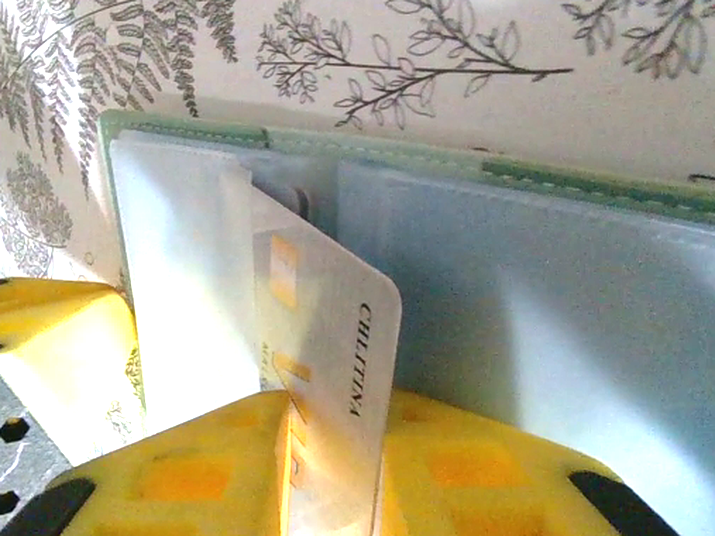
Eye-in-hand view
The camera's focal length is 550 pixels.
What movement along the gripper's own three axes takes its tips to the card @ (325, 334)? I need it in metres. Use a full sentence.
The gripper-frame move from the fingertips to the card @ (325, 334) is 0.001 metres to the left, 0.018 metres up and 0.000 metres back.
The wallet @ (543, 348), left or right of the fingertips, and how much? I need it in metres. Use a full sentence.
The side-to-side move that centers the gripper on the wallet @ (543, 348) is 0.031 metres to the right.
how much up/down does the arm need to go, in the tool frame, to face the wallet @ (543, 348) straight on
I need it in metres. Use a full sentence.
In the end effector frame, the vertical misalignment between the approach axis and the wallet @ (543, 348) is 0.020 metres up.
